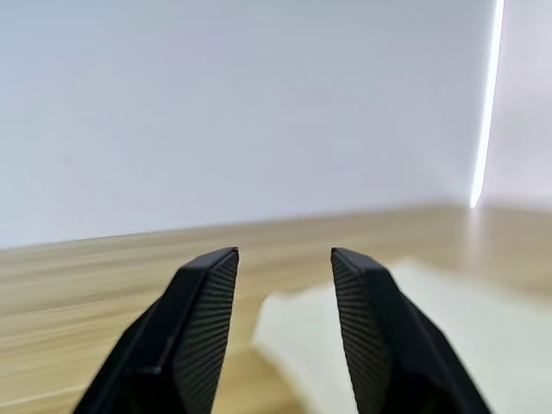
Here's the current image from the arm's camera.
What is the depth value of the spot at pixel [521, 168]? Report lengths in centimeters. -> Approx. 79.6 cm.
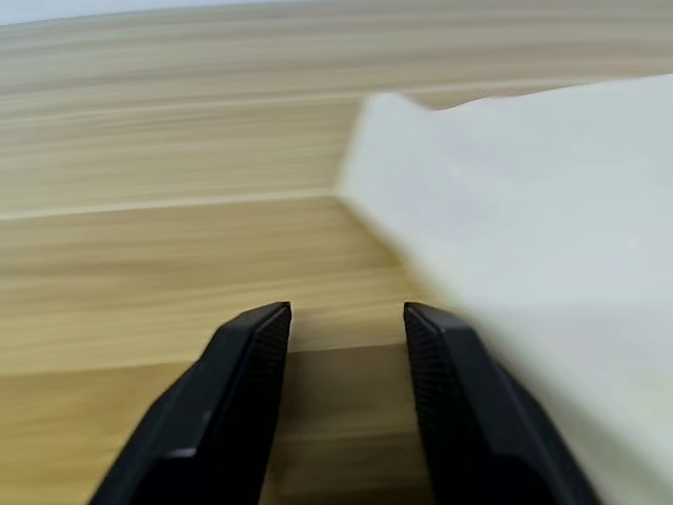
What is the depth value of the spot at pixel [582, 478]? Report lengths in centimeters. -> Approx. 5.2 cm.
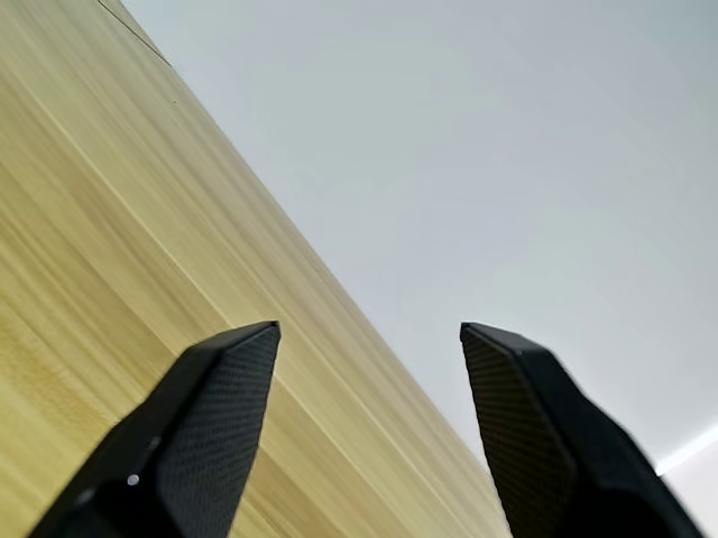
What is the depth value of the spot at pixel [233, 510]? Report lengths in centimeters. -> Approx. 7.5 cm.
